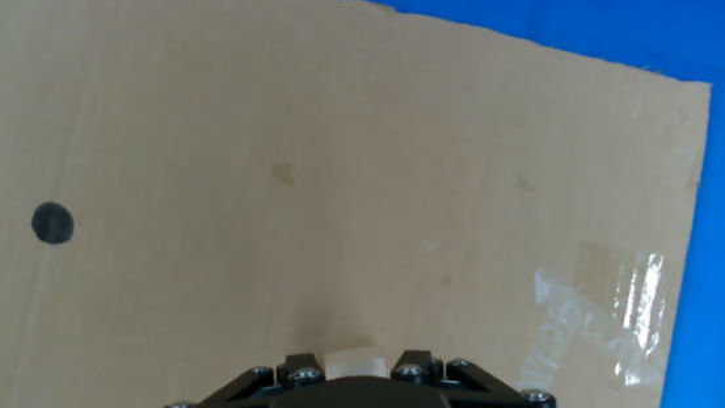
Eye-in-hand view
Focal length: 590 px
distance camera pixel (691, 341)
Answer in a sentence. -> From where the picture was taken, pixel (691, 341) is about 349 millimeters away.
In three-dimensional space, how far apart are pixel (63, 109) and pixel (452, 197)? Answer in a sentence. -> Taking depth into account, pixel (63, 109) and pixel (452, 197) are 217 millimeters apart.
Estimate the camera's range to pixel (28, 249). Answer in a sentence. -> Pixel (28, 249) lies at roughly 313 millimeters from the camera.
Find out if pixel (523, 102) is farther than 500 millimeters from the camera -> nope
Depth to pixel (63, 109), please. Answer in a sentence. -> The depth of pixel (63, 109) is 318 millimeters.
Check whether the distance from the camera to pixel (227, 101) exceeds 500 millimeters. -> nope
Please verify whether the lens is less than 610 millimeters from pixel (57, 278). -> yep
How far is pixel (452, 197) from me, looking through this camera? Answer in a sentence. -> From where the picture was taken, pixel (452, 197) is about 337 millimeters away.
